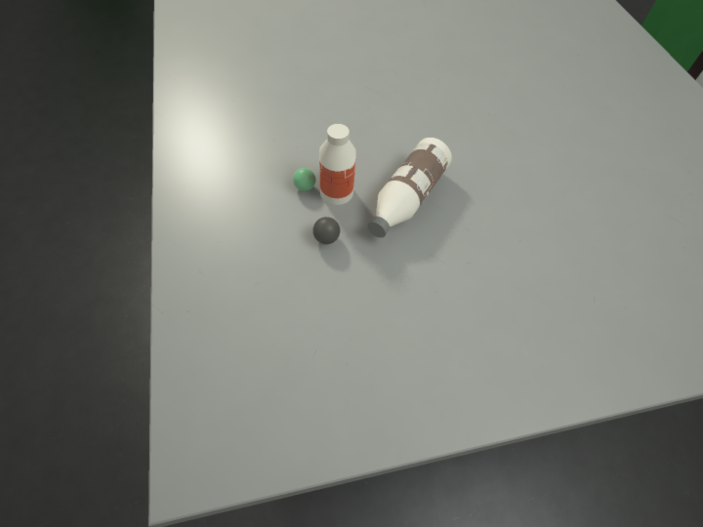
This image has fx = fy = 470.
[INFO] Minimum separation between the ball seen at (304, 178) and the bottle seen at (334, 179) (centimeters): 0.7
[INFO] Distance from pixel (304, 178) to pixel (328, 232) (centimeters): 11.2
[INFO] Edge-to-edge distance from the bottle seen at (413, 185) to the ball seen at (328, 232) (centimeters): 4.0
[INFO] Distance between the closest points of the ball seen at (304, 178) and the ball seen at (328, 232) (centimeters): 7.0
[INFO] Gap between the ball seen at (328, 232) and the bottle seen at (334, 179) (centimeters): 4.8
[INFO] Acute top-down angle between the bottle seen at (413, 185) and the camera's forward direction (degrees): 28
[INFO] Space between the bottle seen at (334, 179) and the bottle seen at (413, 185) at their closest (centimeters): 4.4
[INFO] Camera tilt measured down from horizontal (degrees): 57
